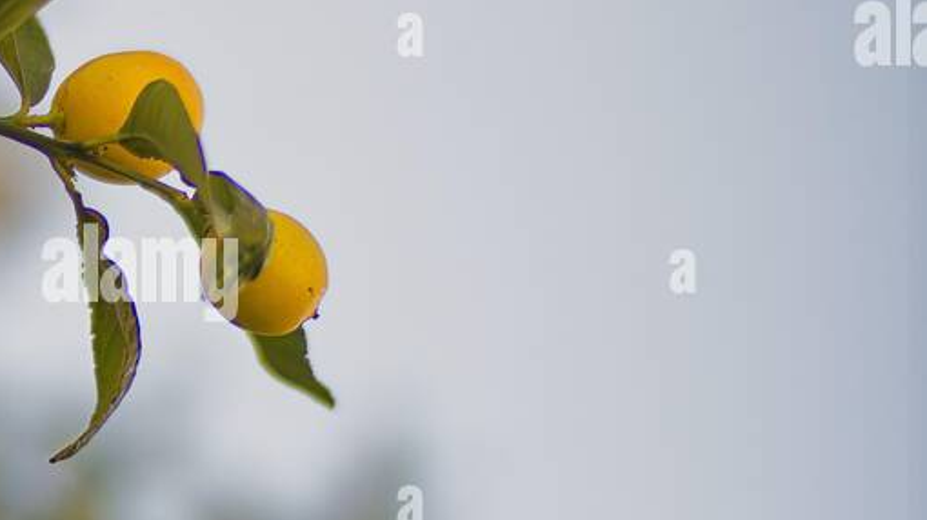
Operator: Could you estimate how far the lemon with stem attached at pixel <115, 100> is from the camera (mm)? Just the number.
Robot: 538
